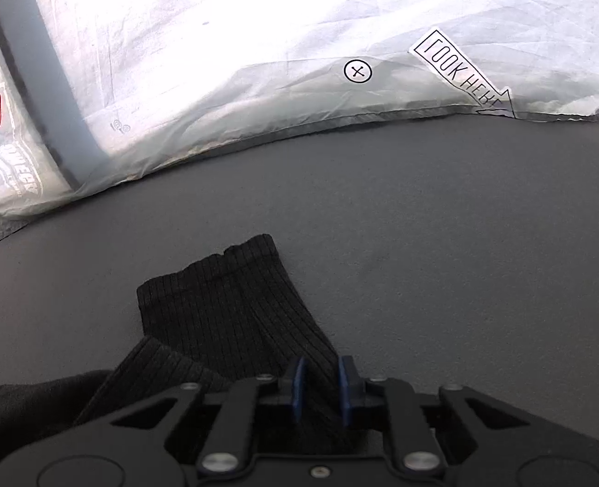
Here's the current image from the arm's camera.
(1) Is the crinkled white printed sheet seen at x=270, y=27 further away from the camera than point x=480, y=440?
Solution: yes
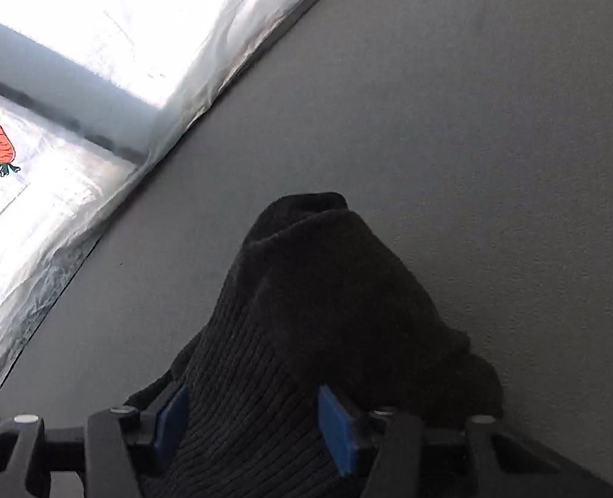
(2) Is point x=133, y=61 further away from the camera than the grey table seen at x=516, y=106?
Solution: yes
